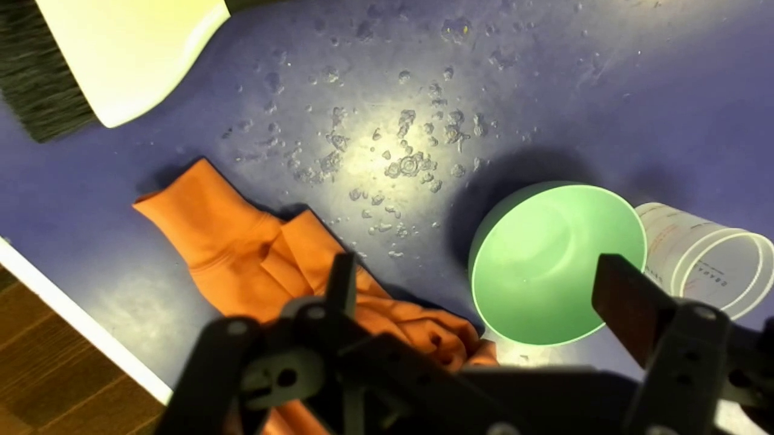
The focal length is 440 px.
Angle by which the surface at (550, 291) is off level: 47 deg
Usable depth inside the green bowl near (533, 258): 63 mm
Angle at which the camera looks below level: 68 deg
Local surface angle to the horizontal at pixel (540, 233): 3 deg
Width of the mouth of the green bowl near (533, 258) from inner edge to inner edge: 160 mm
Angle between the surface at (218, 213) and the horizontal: 31 deg
